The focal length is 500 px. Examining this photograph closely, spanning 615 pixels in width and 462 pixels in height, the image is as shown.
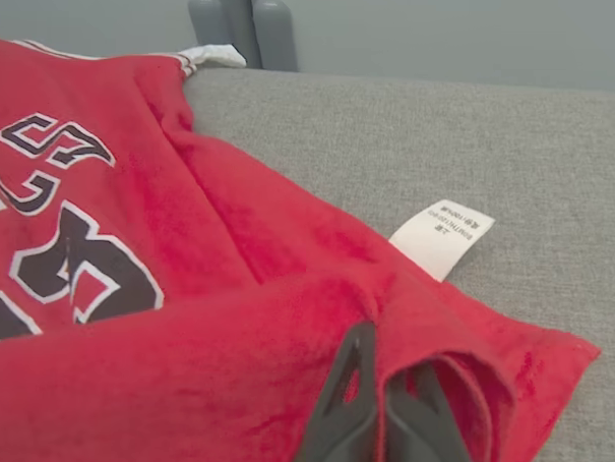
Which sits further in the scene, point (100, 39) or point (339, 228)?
point (100, 39)

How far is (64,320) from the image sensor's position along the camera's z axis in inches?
6.69

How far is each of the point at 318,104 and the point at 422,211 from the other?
0.305 ft

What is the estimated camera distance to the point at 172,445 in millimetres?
128

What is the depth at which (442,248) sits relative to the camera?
177mm

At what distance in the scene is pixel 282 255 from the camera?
0.179 metres

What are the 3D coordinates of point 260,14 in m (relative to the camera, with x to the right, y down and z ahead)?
(-0.049, -0.233, 0.586)

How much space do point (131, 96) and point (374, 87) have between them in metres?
0.122

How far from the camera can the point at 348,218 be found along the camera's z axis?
191 millimetres

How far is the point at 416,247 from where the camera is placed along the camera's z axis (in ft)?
0.585

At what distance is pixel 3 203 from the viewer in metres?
0.205

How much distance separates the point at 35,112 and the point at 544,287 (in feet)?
0.761

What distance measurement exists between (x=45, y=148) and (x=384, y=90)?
163mm

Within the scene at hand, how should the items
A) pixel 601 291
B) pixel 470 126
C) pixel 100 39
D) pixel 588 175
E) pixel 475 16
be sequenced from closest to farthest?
pixel 601 291 → pixel 588 175 → pixel 470 126 → pixel 475 16 → pixel 100 39

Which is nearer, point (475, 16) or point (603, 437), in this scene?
point (603, 437)

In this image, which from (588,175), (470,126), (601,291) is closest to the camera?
(601,291)

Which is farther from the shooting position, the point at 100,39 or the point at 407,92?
the point at 100,39

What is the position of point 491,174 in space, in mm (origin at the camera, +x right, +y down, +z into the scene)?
(82, -26, 223)

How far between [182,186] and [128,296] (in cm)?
5.3

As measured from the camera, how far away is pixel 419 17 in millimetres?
556

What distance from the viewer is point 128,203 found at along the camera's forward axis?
204 mm

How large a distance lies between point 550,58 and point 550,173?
0.403m

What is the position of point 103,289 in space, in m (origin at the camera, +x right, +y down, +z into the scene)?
(-0.065, 0.019, 0.169)
